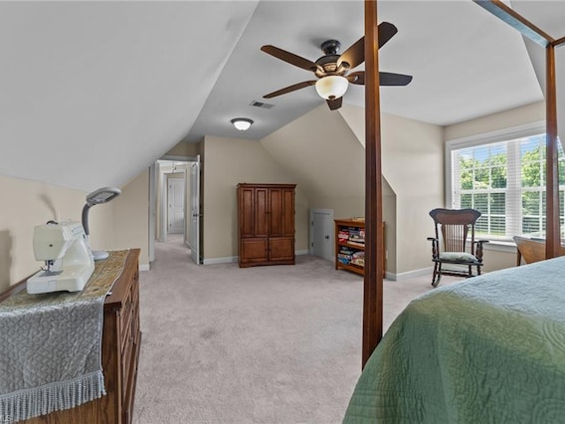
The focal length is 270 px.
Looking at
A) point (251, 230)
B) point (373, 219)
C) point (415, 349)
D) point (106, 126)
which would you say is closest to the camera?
point (415, 349)

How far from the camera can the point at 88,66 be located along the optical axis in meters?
0.97

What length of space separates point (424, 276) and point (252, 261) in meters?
2.80

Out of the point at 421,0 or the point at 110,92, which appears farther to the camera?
the point at 421,0

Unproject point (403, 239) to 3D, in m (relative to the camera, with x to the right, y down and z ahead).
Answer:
(1.76, 0.40, 3.92)

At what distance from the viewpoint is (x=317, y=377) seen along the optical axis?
5.60 ft

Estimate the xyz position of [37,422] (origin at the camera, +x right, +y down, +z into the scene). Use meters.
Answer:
(-0.79, 0.68, 0.90)

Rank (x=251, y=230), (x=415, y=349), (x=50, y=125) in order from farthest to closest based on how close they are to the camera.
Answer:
1. (x=251, y=230)
2. (x=50, y=125)
3. (x=415, y=349)

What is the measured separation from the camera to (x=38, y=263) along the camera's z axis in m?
1.38

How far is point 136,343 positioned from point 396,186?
11.5ft

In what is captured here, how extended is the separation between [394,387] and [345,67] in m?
2.06

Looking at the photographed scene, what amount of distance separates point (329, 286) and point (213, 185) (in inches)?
113

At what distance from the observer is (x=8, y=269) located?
3.63 ft

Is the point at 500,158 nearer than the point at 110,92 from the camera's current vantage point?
No

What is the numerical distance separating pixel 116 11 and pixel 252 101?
8.45 ft

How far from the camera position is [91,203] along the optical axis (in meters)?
1.75

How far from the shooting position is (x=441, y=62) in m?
2.35

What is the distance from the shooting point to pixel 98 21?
2.73 ft

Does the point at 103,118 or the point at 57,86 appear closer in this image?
the point at 57,86

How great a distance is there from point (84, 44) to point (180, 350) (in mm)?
1954

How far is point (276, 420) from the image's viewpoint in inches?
54.2

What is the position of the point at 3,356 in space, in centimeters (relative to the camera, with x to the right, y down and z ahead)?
(-80, 42, 80)

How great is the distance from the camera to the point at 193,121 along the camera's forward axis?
150 inches
